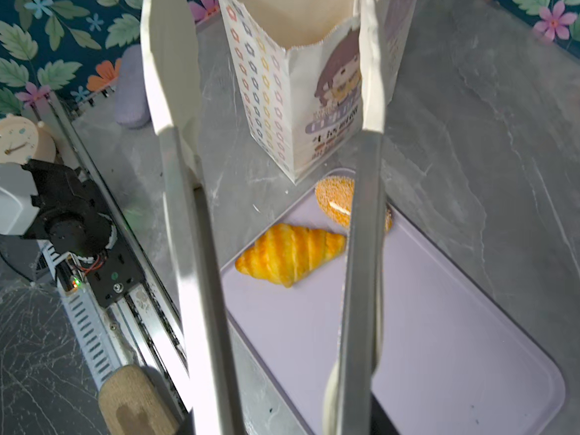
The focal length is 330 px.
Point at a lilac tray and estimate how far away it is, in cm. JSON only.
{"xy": [468, 389], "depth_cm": 39.8}
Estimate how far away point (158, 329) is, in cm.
46.7
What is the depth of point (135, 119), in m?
0.56
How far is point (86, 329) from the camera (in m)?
0.47
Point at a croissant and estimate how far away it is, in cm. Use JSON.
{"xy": [290, 250], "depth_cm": 43.1}
